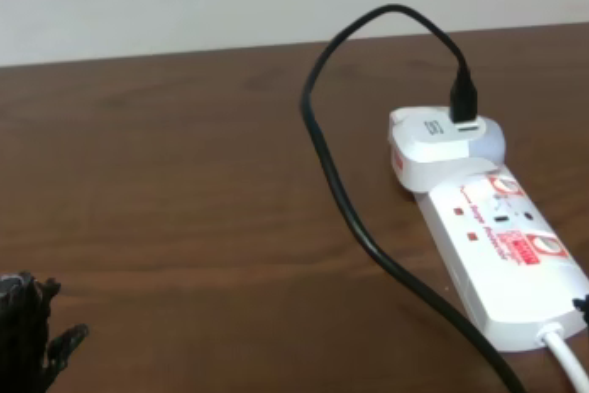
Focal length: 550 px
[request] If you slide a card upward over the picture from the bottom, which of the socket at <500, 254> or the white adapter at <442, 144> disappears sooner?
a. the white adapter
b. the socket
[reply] b
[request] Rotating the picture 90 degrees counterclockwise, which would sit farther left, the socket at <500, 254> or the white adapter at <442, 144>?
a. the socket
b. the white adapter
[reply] b
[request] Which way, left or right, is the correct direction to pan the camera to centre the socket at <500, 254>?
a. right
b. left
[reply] a
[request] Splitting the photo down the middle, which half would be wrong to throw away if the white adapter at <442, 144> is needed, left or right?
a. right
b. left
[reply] a
